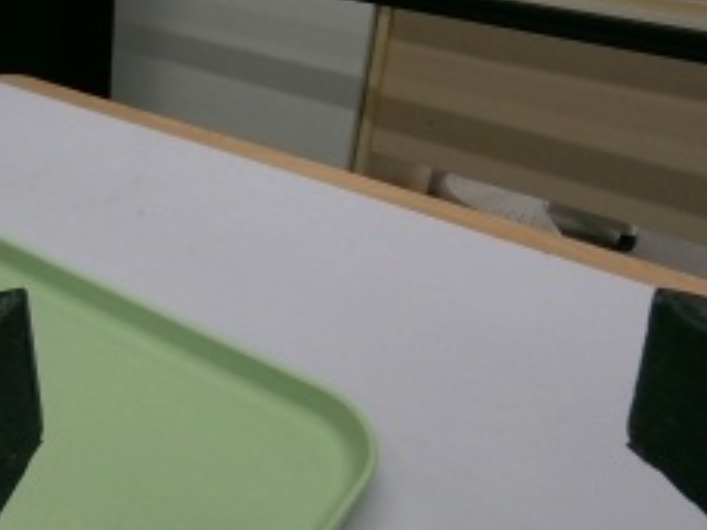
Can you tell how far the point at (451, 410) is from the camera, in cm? 27 cm
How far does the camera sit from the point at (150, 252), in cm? 35 cm
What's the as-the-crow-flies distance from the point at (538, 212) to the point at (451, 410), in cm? 175 cm
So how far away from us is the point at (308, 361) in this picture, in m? 0.28 m
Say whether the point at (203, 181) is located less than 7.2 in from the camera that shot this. no
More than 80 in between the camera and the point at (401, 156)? no
